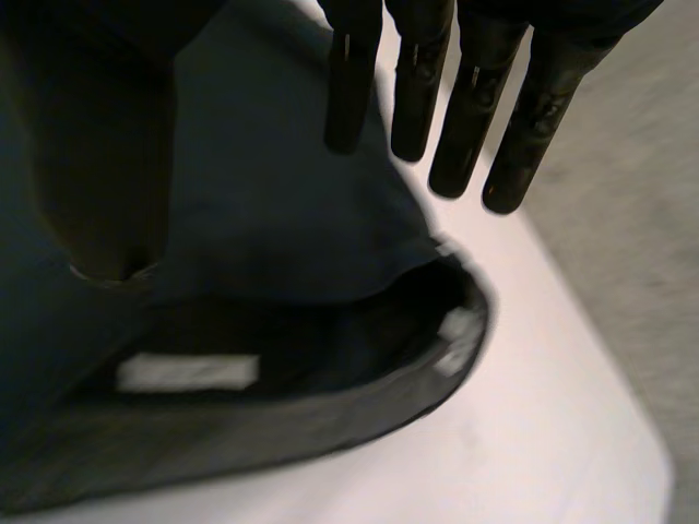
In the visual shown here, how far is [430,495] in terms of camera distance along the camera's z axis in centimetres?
31.4

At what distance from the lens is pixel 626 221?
0.590 m

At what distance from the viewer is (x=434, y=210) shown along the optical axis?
19.95 inches

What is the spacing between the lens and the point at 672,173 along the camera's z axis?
0.546 metres

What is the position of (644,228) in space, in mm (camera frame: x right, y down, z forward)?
(405, -40, 577)

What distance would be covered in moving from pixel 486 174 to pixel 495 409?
0.381 metres

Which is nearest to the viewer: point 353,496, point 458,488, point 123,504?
point 123,504

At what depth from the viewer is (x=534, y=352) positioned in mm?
501

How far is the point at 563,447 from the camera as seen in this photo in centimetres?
44.7

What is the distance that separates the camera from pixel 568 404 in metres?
0.494

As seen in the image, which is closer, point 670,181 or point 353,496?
point 353,496

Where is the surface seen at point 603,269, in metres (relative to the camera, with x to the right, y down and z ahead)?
(0.375, 0.016, 0.622)

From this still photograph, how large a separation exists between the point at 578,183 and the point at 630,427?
1.122ft

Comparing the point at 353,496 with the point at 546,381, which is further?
the point at 546,381

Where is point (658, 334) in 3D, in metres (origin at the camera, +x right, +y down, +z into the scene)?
(0.433, 0.106, 0.591)

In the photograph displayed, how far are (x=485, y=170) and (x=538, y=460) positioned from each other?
415 millimetres

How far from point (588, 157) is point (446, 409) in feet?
1.470

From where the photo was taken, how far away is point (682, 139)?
53.4 centimetres

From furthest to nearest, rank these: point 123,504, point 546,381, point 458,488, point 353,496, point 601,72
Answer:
point 601,72, point 546,381, point 458,488, point 353,496, point 123,504

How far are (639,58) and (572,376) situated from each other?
41.4 centimetres

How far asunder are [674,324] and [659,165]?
215 millimetres

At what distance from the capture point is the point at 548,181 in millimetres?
648

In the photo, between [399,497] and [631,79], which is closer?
[399,497]
